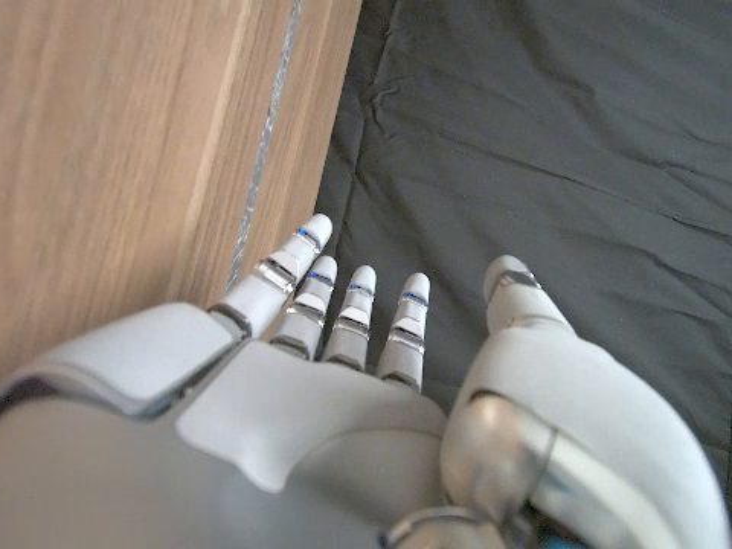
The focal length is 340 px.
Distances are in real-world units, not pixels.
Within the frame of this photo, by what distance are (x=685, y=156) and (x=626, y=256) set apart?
230 millimetres

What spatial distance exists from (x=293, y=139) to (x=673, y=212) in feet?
2.260

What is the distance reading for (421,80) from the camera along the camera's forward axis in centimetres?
59.7

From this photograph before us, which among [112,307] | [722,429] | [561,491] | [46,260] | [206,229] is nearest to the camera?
[561,491]

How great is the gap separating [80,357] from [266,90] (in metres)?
0.250

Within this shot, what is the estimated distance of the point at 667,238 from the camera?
0.606 metres

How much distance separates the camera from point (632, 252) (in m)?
0.595

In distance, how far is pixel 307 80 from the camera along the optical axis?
14.25 inches

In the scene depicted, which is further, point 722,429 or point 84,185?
point 722,429

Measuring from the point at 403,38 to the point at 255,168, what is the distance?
0.473 metres

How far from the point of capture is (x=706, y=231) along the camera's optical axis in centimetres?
61.7

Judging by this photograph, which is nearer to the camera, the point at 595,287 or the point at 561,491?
the point at 561,491

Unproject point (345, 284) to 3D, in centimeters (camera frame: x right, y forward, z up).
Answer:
(-3.2, 53.8, -1.5)

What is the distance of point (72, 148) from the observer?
4.60 inches

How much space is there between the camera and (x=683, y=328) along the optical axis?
23.05 inches

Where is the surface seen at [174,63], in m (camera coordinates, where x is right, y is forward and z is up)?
(-0.086, 0.157, 0.088)

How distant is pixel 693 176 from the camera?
0.630 metres

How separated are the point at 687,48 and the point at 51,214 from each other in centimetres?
99.5

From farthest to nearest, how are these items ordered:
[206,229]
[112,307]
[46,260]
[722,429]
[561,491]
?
[722,429]
[206,229]
[112,307]
[46,260]
[561,491]

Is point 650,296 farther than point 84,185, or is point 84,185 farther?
point 650,296

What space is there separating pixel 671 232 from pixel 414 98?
1.701ft

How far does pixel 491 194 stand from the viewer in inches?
22.93

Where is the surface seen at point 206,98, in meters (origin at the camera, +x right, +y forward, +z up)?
(-0.086, 0.188, 0.088)
